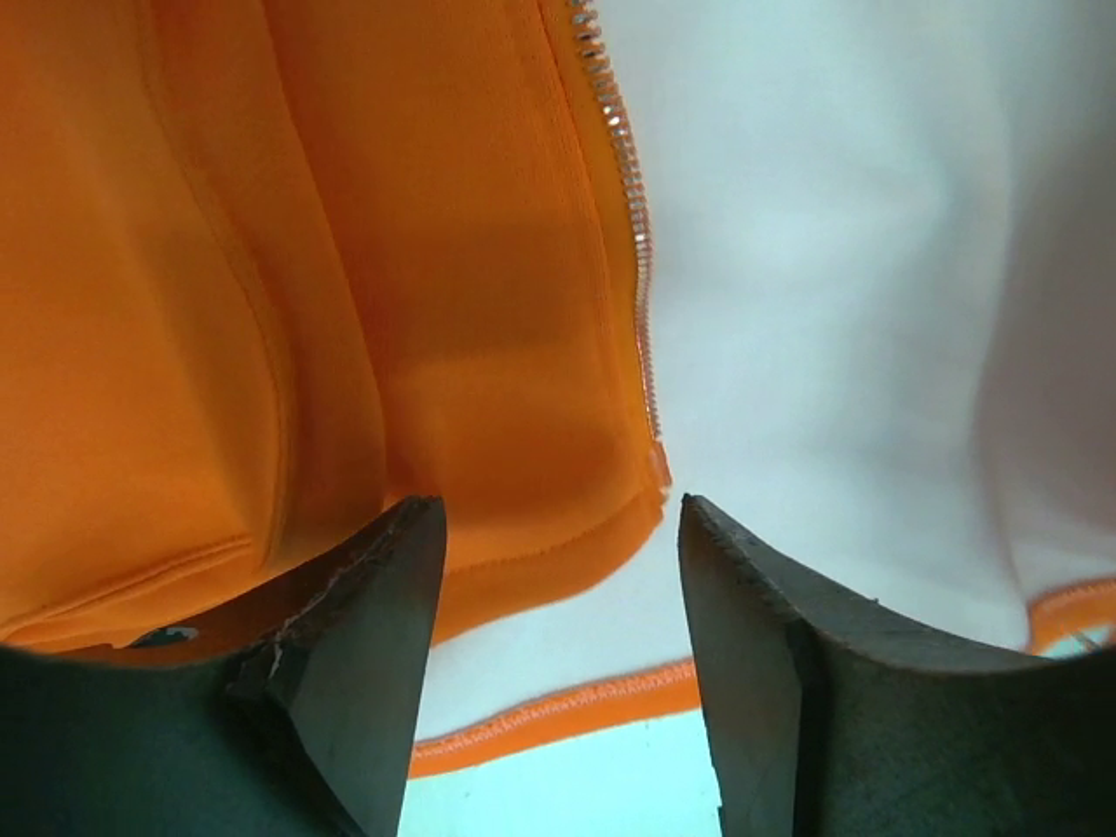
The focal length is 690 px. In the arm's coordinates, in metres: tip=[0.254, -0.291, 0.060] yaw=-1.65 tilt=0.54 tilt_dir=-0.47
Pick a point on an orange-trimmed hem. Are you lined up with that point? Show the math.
Orange-trimmed hem: at (558, 712)
Where the gripper would land: (546, 479)
Gap right in the image ≈ 0.010 m
Gap up in the image ≈ -0.100 m
Image right, in the arm's axes = (cos(yaw), sin(yaw)) = (cos(-1.65), sin(-1.65)) = (-0.079, -0.997)
Image up, in the arm's axes = (-sin(yaw), cos(yaw)) = (0.997, -0.079)
Move = gap right × image right + gap up × image up = 0.010 × (-0.079, -0.997) + (-0.100) × (0.997, -0.079) = (-0.100, -0.002) m
New position = tip + move = (0.254, -0.291) + (-0.100, -0.002) = (0.154, -0.293) m
Length of the move = √((-0.100)² + (-0.002)²) = 0.100 m
Lined up (within 0.02 m)? 0.100 ≥ 0.02, so no
